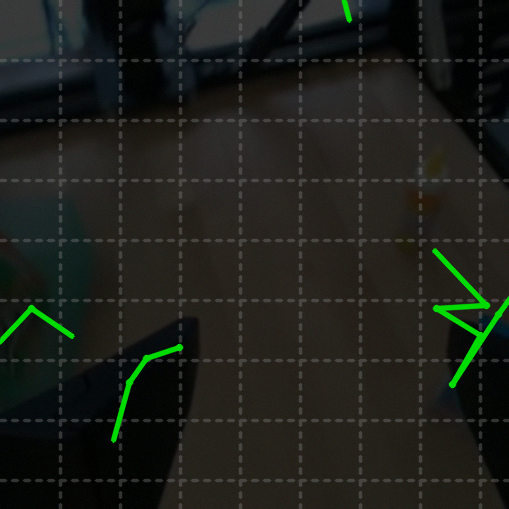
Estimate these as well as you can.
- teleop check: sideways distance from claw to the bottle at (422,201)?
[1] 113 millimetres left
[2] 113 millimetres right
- 2
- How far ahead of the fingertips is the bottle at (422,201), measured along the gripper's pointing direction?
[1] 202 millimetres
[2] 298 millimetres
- 2
